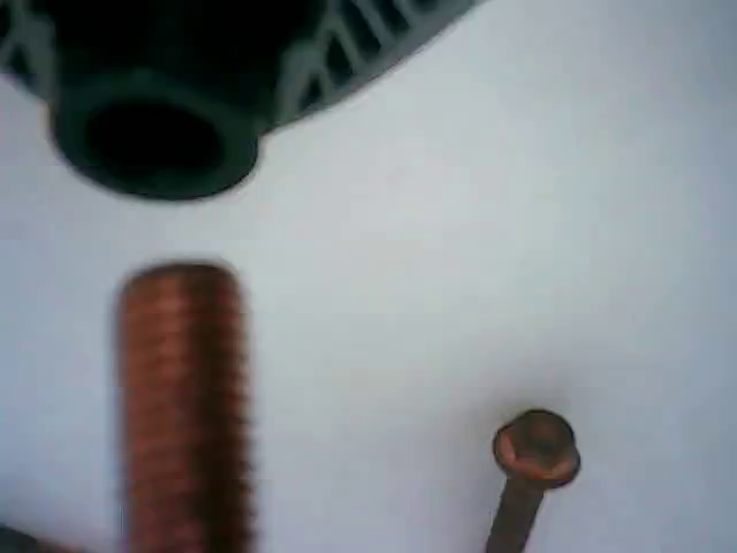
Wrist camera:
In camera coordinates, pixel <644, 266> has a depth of 24.0 centimeters.
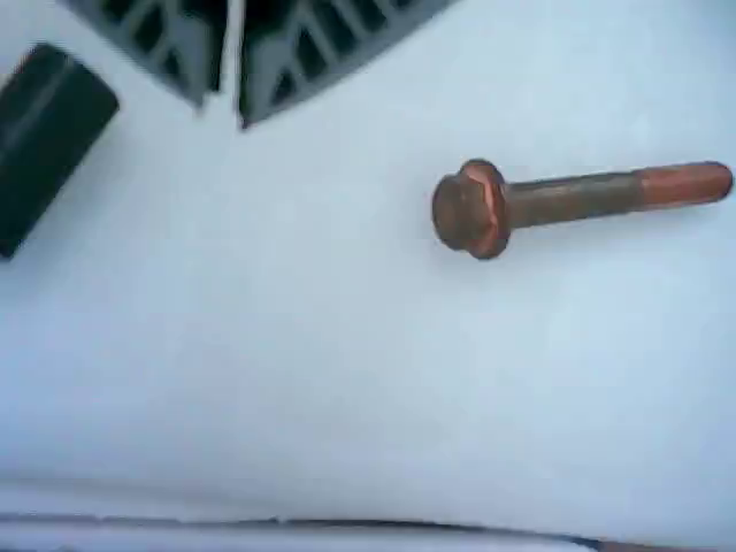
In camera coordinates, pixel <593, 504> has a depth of 21.9 centimeters.
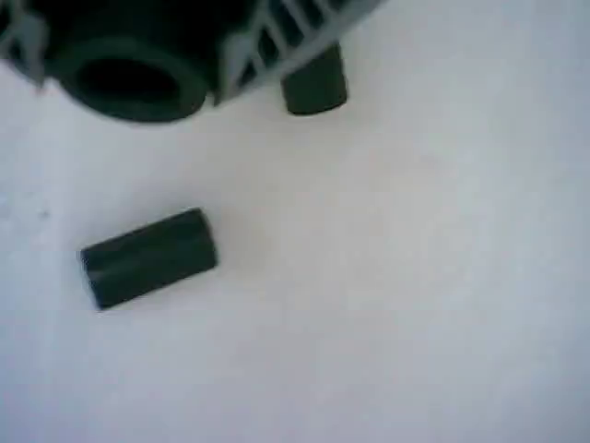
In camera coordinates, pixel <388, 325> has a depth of 24.6 centimeters.
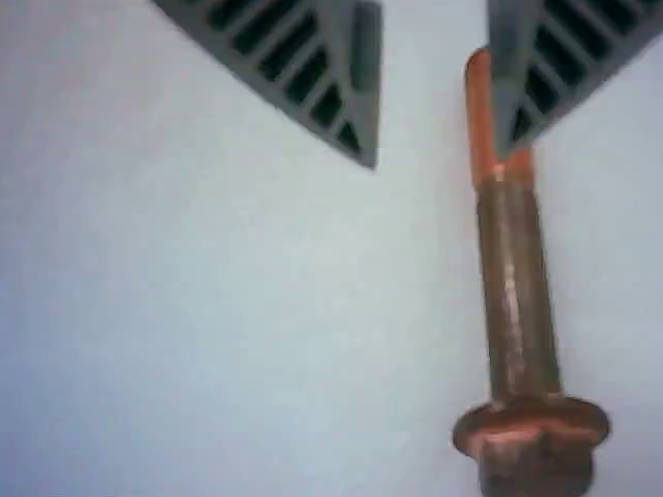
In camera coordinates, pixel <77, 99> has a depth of 13.6 centimeters.
